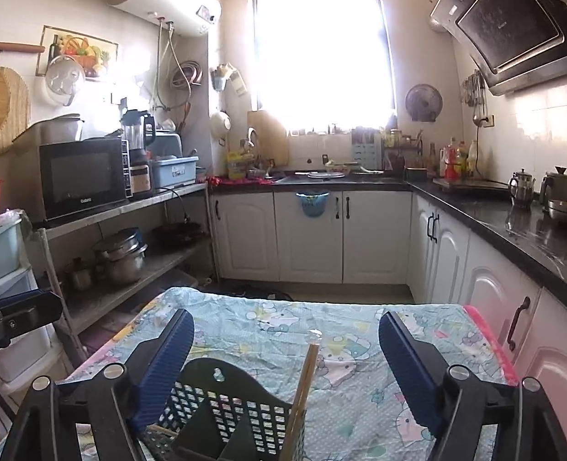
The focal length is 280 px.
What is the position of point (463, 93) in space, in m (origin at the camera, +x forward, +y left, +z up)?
(1.596, -1.338, 1.042)

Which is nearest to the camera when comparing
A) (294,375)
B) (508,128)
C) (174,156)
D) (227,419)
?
(227,419)

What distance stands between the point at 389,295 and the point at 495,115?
4.332ft

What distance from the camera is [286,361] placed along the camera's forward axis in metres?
0.44

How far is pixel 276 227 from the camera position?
67.97 inches

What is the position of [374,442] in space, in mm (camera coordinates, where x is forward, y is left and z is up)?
(263, -115, -265)

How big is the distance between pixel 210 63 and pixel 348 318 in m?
2.03

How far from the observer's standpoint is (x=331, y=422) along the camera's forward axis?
1.011 feet

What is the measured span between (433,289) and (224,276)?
1354mm

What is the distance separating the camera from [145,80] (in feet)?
5.02

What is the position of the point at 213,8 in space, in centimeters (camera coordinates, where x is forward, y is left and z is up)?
(153.0, 51.4, 163.4)

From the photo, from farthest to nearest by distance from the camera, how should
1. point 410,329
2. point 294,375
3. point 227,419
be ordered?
point 410,329, point 294,375, point 227,419

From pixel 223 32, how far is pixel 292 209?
1.74 metres

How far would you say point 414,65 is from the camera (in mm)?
1727

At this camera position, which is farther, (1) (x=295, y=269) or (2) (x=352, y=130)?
(2) (x=352, y=130)

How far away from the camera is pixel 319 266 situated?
1.74m

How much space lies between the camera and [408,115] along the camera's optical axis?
6.023ft

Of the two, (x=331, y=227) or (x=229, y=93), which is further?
(x=229, y=93)

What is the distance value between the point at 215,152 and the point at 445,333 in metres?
1.95

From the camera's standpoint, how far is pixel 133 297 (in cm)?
123.5

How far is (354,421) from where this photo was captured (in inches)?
11.93

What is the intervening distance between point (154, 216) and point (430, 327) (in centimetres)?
175.4

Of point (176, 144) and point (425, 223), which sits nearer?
point (425, 223)
